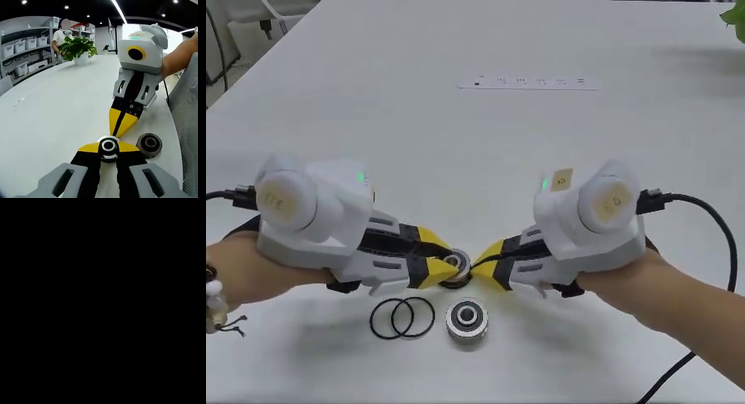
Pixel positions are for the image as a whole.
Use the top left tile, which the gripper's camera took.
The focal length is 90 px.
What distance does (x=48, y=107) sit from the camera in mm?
265

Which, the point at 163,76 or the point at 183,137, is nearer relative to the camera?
the point at 183,137

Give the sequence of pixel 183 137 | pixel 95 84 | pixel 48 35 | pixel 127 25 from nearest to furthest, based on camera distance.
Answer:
pixel 183 137 < pixel 95 84 < pixel 48 35 < pixel 127 25

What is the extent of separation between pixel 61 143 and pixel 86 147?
88 mm

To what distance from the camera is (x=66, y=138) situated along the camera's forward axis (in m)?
0.161

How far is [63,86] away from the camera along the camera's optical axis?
0.399m

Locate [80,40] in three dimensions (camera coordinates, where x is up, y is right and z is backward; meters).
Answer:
(0.526, -0.187, -0.694)

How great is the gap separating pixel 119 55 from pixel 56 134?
19.6 centimetres

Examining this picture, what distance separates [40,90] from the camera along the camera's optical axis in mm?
406

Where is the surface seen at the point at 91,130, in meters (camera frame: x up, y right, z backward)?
(-0.062, -0.017, -0.175)

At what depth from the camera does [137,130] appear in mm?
157

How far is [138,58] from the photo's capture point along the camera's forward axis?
0.401 feet

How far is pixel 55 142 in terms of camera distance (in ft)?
0.502

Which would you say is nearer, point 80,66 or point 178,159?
point 178,159

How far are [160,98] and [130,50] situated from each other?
0.204 metres

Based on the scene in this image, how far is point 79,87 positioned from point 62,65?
93.2cm

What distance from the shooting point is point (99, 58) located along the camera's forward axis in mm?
1229
